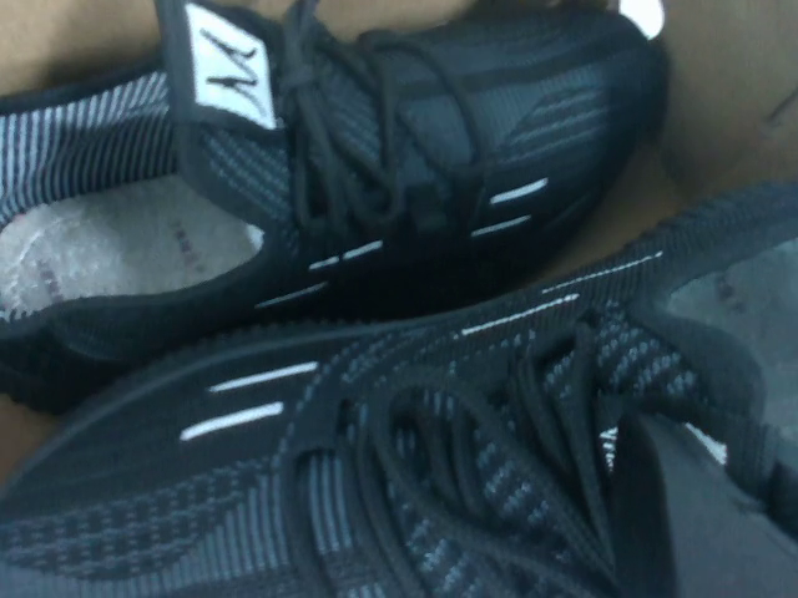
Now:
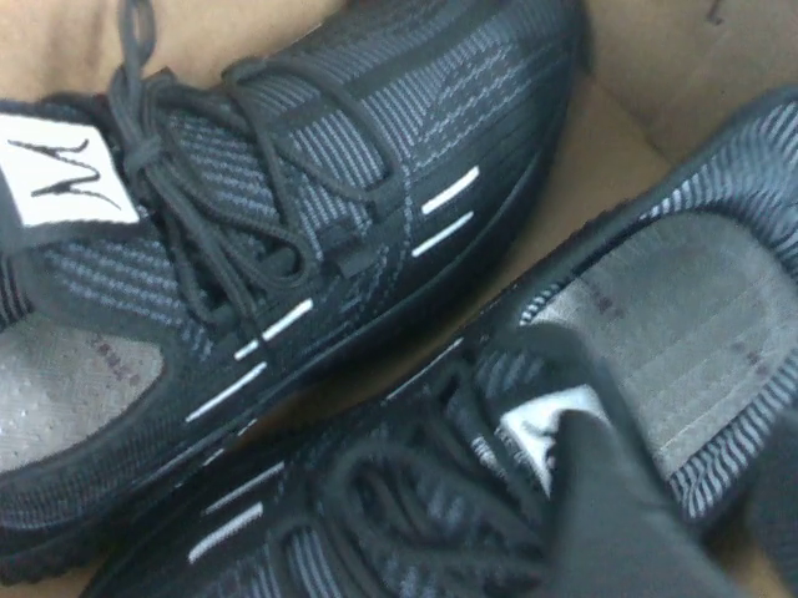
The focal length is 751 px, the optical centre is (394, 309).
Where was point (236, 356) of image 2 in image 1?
[310, 267]
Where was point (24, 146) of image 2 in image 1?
[210, 39]
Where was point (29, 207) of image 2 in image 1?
[203, 89]
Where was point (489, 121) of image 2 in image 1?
[565, 146]
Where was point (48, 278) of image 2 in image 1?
[197, 149]
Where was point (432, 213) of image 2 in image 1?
[497, 205]
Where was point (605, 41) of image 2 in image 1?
[675, 113]
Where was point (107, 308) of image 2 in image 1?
[231, 189]
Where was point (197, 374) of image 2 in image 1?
[276, 270]
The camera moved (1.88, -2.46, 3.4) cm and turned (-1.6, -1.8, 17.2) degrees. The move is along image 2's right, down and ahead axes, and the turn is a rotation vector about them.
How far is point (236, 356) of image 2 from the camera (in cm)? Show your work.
Same point in image 1: (310, 267)
Lens distortion: small
Without the rotation = (310, 267) rotated by (1.6, 1.8, -17.2) degrees = (322, 270)
Shift in x = 322 - 236 = 86 px
Pixels from centre = 322 - 394 = -72 px
Depth = (focal length * move right - pixels from centre * move ahead) / shift = (751 * 1.88 - (-72) * 3.4) / 86 = (1411.88 - (-244.8)) / 86 = 1656.68 / 86 = 19.3 cm
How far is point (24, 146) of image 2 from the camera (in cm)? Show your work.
Same point in image 1: (210, 39)
Lens distortion: small
Without the rotation = (210, 39) rotated by (1.6, 1.8, -17.2) degrees = (158, 81)
Shift in x = 158 - 24 = 134 px
Pixels from centre = 158 - 394 = -236 px
Depth = (focal length * move right - pixels from centre * move ahead) / shift = (751 * 1.88 - (-236) * 3.4) / 134 = (1411.88 - (-802.4)) / 134 = 2214.28 / 134 = 16.5 cm
